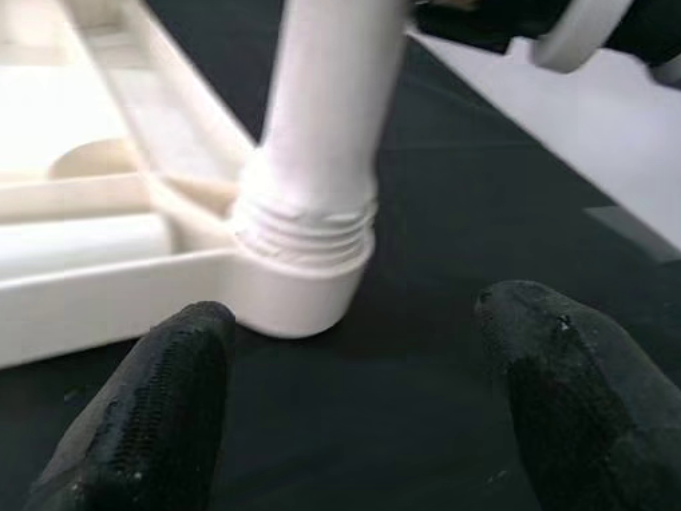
distant one of the spot at column 561, row 244, the socket near column 301, row 224:
The spot at column 561, row 244
farther of the spot at column 121, row 240 and the spot at column 23, row 313:
The spot at column 121, row 240
depth reading for the spot at column 2, row 113:
0.28 meters
the spot at column 258, row 193 observed depth:
0.18 meters
camera-to-spot at column 390, row 10 distance:
0.15 meters
viewer distance to the spot at column 71, row 290:
0.17 meters
